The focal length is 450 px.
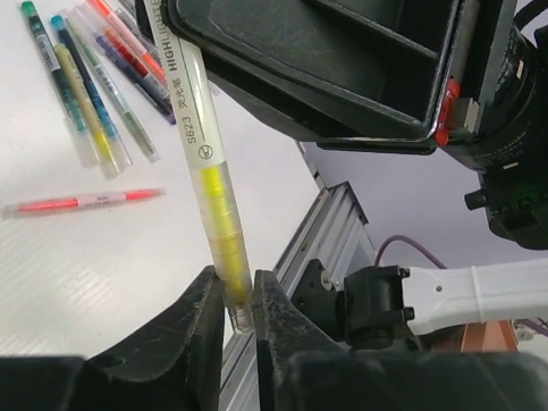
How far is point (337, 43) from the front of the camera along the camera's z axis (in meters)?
0.122

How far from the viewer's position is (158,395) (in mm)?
50

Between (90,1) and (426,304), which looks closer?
(90,1)

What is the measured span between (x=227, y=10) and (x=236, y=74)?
0.76 inches

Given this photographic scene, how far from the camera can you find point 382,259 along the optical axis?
83.5 cm

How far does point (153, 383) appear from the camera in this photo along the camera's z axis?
4.9 centimetres

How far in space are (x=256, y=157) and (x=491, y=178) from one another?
0.384 metres

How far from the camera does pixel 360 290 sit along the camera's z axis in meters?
0.498

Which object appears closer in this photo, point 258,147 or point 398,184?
point 258,147

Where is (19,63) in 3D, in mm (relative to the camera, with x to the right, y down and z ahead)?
(-198, -111, 341)

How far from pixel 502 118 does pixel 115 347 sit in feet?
0.577

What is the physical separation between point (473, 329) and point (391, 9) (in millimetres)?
817

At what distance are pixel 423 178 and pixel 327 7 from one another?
671mm

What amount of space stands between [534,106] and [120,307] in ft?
1.029

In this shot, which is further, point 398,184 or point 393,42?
point 398,184

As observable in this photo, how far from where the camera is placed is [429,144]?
0.133m

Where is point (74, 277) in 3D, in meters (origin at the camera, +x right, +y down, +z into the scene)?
(-0.152, 0.055, 0.329)

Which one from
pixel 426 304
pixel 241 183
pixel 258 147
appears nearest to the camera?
pixel 426 304

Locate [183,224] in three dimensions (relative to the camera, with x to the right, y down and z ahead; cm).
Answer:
(-9.1, 1.9, 44.2)

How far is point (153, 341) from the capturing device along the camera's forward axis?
83 mm

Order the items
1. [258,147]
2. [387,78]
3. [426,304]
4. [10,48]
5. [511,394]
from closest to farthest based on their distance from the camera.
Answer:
[511,394] < [387,78] < [10,48] < [426,304] < [258,147]

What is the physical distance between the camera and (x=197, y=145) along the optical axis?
0.363 ft

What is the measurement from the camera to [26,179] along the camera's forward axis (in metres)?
0.319
